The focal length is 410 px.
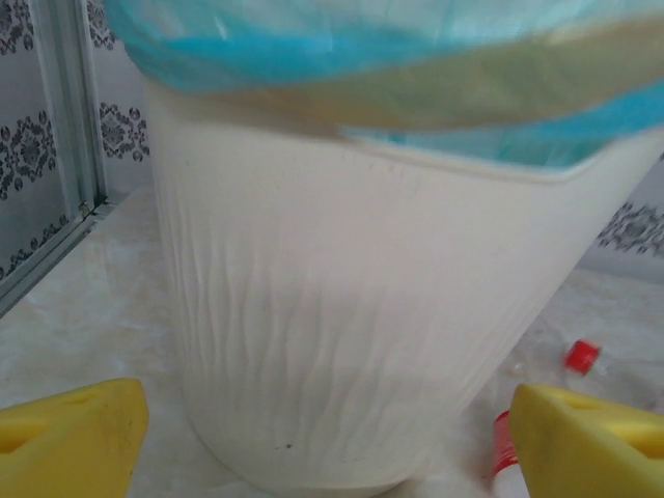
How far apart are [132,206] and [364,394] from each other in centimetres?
43.3

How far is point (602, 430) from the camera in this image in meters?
0.068

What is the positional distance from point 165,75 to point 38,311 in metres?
0.320

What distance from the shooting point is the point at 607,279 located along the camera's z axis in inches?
22.64

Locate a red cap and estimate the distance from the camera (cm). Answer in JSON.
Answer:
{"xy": [583, 355], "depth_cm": 37.1}

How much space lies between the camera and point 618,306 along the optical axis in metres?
0.523

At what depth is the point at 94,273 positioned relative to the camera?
0.400m

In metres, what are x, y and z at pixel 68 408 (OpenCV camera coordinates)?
(-0.048, 0.029, 0.075)

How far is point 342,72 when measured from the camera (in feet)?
0.325

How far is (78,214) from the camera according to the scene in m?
0.523

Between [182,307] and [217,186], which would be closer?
[217,186]

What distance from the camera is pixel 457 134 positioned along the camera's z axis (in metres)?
0.106

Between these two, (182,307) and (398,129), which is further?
(182,307)

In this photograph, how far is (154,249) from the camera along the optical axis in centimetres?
44.4

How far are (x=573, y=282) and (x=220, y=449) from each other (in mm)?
508

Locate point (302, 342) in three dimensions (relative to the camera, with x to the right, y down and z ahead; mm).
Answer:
(-9, 35, 160)

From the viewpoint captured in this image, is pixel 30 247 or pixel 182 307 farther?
pixel 30 247

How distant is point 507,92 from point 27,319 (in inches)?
15.49
